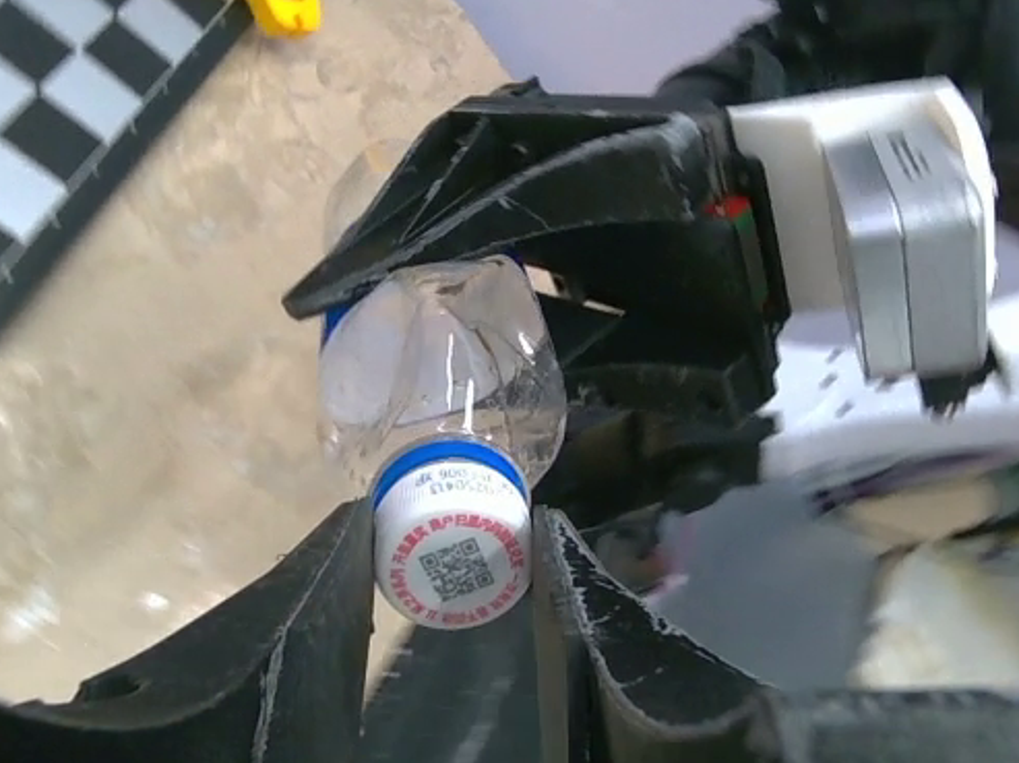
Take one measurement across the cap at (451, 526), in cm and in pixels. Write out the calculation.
Physical size ≈ 3.3 cm
Endpoints: (451, 441), (451, 627)
Size in pixels = 627 - 441 = 186 px
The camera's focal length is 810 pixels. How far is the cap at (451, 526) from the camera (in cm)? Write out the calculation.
Distance = focal length * physical size / size in pixels = 810 * 3.3 / 186 = 14.4 cm
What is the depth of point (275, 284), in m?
0.445
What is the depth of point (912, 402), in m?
0.417
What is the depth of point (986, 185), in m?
0.148
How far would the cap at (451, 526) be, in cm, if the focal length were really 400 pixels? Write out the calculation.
Distance = focal length * physical size / size in pixels = 400 * 3.3 / 186 = 7.1 cm
